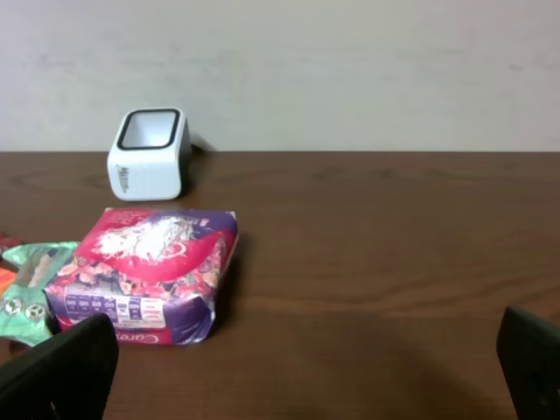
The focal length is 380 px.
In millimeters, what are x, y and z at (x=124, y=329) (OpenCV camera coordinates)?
(-112, 86, 279)

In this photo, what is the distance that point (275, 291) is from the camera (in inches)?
13.41

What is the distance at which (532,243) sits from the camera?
0.376 metres

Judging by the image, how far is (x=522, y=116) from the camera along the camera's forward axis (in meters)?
0.550

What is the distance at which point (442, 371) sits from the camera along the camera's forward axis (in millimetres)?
260

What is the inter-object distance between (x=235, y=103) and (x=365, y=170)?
0.224 metres

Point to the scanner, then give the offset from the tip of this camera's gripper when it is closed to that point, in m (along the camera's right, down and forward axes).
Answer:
(147,153), offset (-0.164, -0.103, 0.370)

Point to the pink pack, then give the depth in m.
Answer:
(147,274), 0.283 m

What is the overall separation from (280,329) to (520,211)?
321mm

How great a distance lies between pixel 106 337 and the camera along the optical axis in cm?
9.2

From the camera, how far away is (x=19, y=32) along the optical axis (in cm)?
55.8

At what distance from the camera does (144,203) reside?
486 mm

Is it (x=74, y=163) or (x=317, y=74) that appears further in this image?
(x=74, y=163)

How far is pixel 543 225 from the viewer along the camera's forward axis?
0.401 meters

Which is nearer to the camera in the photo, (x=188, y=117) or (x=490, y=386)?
(x=490, y=386)

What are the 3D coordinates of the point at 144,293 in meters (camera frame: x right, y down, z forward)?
(-0.096, 0.059, 0.273)

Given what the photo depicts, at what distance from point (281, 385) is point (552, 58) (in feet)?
1.854

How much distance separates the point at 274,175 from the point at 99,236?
0.267 metres
